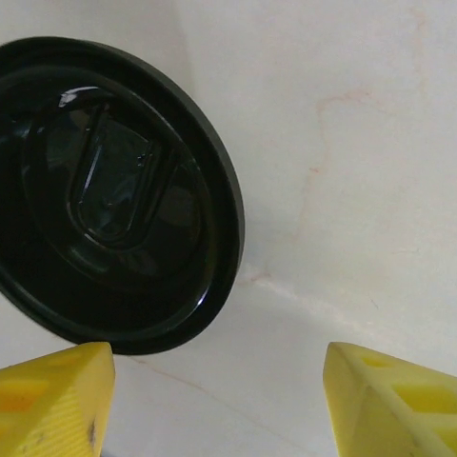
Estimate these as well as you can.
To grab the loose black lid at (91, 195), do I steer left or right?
The answer is left.
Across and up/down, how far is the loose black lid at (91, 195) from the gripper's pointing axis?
The gripper should go 4.0 cm left and 2.8 cm up.
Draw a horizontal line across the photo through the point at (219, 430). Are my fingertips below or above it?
The fingertips appear above the point at (219, 430) in the photo.
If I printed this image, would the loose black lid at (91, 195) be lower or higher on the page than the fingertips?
In the image, the loose black lid at (91, 195) appears higher than the fingertips.
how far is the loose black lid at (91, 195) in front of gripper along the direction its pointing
About 4.1 cm, forward only.
